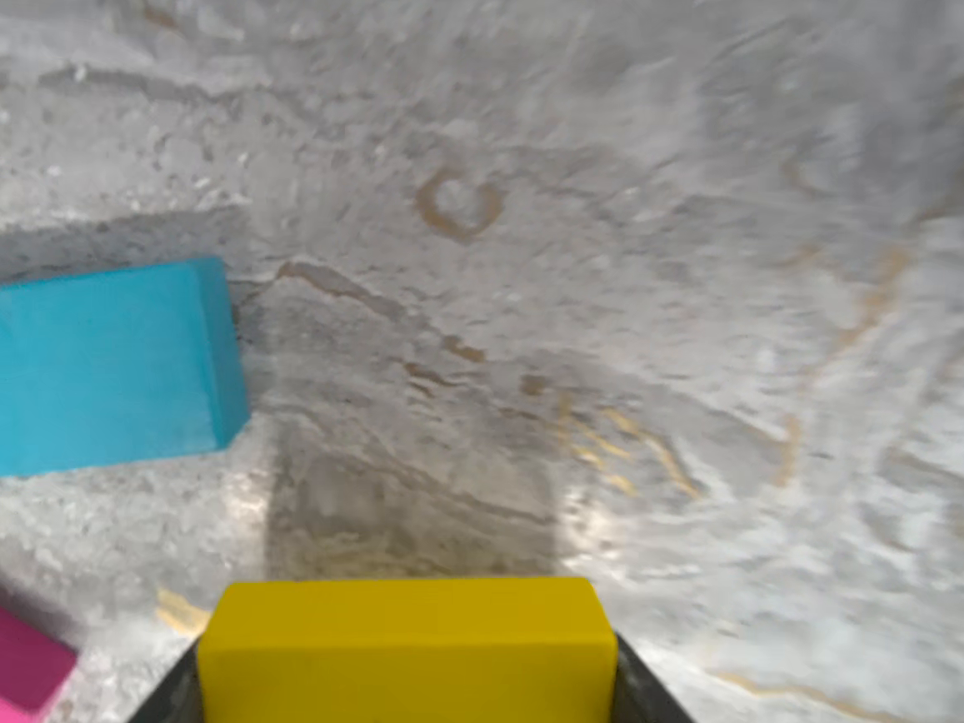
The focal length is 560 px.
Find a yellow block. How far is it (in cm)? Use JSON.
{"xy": [391, 696], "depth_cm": 8.2}
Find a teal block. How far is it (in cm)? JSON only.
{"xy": [85, 370], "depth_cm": 9.1}
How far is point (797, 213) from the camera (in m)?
0.10
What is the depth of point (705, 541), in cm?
11.1
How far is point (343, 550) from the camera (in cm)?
11.1
